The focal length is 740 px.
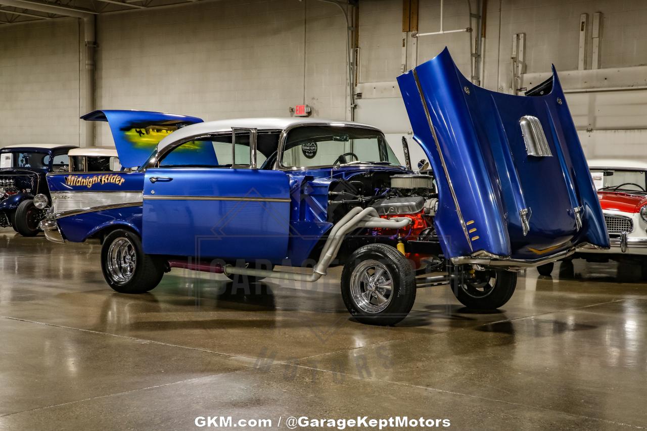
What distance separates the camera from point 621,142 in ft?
49.8

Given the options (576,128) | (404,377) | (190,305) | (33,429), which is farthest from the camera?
(576,128)

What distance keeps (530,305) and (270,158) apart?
3.18 metres

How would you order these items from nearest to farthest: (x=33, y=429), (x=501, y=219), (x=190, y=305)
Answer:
(x=33, y=429)
(x=501, y=219)
(x=190, y=305)

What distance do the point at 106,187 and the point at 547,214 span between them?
15.4ft

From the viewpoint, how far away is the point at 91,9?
76.6ft

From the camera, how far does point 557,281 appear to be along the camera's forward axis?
394 inches

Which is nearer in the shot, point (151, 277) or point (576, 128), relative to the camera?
point (151, 277)

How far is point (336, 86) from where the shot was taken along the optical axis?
18.8 meters

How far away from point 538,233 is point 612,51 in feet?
34.3

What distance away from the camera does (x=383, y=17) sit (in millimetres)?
18000

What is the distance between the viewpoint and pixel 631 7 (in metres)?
15.0

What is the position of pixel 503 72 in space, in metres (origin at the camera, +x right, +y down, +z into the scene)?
(4.02, -3.19, 16.50)

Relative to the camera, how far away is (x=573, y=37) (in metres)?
15.6

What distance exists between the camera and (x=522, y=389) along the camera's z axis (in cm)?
450

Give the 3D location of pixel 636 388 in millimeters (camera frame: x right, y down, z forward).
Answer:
(1946, 1077, 4598)

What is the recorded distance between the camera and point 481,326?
6.58 meters

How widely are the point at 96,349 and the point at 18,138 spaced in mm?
22057

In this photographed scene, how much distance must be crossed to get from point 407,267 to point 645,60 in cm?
1092

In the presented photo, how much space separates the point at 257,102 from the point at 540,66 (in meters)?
7.67

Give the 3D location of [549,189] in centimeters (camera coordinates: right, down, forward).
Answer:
(199, -23, 649)

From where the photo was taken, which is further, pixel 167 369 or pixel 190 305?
pixel 190 305

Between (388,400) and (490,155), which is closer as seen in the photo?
(388,400)
